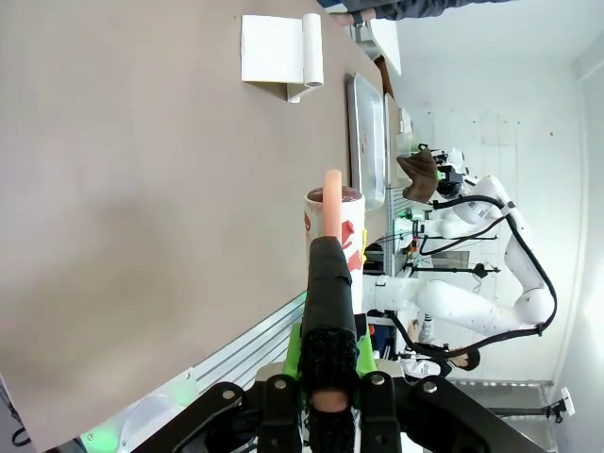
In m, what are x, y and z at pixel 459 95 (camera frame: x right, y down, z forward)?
(1.777, -1.532, 3.393)

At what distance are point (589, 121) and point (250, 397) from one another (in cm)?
422.1

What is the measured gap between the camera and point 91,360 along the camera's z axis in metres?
0.239

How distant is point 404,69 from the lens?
11.804 ft

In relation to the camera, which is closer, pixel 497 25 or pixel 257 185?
pixel 257 185

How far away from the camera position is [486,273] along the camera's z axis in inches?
95.46

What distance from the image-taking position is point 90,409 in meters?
0.229

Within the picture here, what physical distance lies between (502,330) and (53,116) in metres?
1.109

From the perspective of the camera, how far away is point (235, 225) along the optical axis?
425 mm

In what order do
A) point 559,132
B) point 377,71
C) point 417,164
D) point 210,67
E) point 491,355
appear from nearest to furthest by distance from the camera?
1. point 210,67
2. point 417,164
3. point 377,71
4. point 559,132
5. point 491,355

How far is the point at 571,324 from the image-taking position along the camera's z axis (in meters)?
3.146

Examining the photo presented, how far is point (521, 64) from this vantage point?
295.9cm

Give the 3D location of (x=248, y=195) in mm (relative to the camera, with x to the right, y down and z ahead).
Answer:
(-71, -47, 451)

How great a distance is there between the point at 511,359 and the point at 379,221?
384.4 cm

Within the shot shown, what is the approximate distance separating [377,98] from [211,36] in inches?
30.11

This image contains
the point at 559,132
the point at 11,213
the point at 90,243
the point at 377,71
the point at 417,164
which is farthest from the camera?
the point at 559,132

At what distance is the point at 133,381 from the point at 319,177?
0.495 m

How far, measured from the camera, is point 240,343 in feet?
1.474

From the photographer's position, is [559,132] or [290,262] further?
[559,132]

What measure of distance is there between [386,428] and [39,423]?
27.1 centimetres

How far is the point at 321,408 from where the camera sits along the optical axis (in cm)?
10.2

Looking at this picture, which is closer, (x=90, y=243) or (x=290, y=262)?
(x=90, y=243)

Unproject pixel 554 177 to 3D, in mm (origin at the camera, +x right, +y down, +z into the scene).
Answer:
(2808, -593, 3054)
